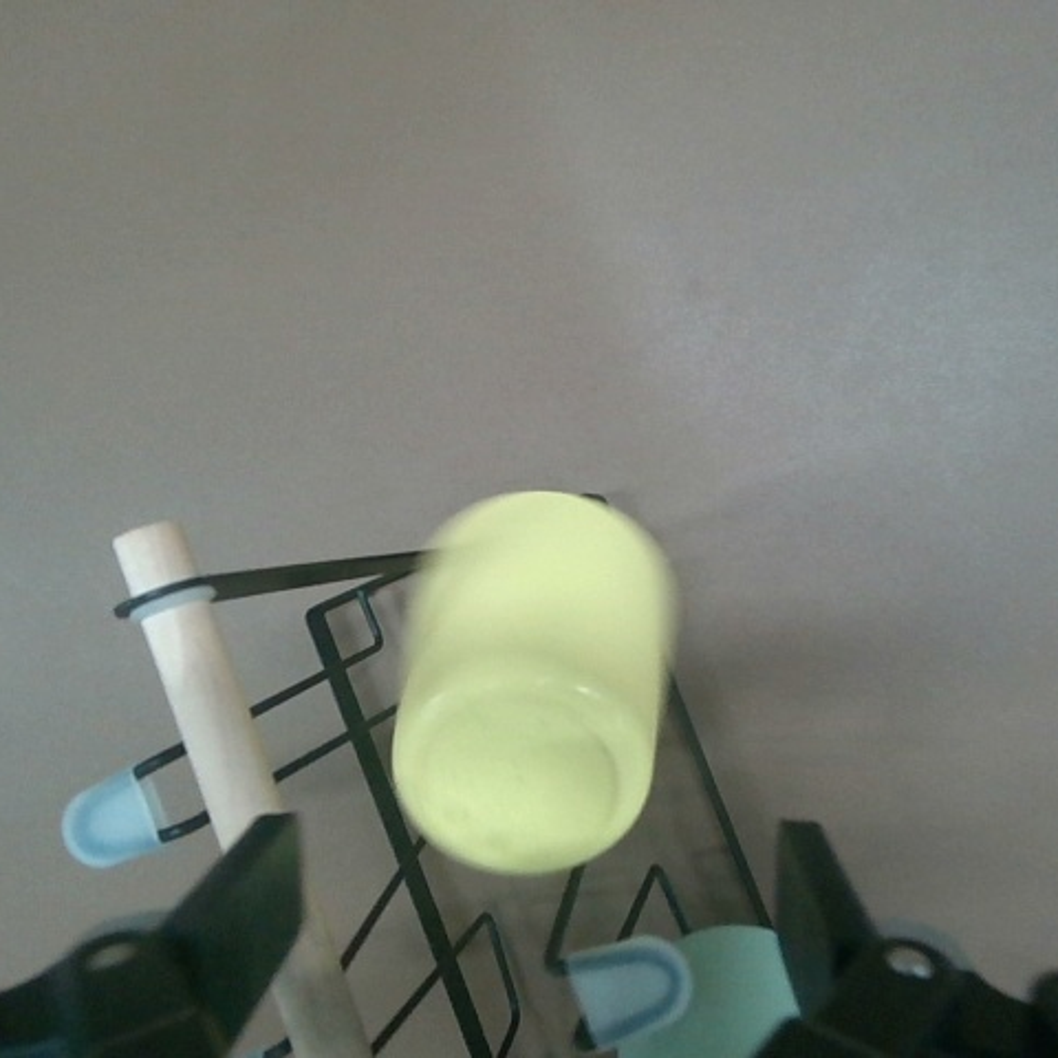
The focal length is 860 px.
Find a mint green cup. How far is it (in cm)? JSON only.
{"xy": [741, 997], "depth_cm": 26.0}
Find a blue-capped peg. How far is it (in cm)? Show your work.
Pixel: (629, 988)
Edge pixels: (579, 1005), (689, 966)
Size in the image = sqrt((689 - 579)**2 + (1005 - 966)**2) = 117 px
True size ~ 2.5 cm
Depth = focal length * true size / size in the image = 860 * 2.5 / 117 = 18.4 cm
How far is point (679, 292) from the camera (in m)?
0.322
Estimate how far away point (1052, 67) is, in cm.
29.5
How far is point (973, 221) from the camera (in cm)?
30.2
